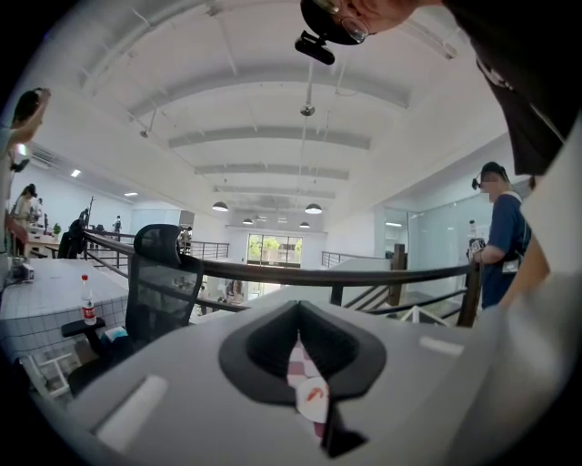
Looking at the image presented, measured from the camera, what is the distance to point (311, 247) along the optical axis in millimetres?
5441

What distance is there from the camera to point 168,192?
3080 millimetres

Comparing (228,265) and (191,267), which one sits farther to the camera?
(228,265)

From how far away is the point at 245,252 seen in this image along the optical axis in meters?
5.266

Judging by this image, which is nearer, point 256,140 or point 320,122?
point 320,122

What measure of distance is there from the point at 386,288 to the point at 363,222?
2.033 metres

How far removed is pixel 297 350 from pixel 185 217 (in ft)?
19.190

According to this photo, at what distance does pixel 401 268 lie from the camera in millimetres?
2004

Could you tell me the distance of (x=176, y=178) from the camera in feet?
10.672

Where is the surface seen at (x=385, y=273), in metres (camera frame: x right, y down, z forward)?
(0.496, 0.224, 0.653)

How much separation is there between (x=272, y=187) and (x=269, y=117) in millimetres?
2836

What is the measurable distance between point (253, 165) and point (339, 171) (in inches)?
109.40

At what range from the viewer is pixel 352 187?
407.2cm

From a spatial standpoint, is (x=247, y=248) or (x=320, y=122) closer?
(x=320, y=122)

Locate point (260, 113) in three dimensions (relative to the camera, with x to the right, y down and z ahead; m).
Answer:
(-0.684, -2.440, 2.248)

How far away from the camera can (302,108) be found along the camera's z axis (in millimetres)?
1452

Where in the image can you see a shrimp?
(314, 393)

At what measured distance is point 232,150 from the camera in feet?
10.629
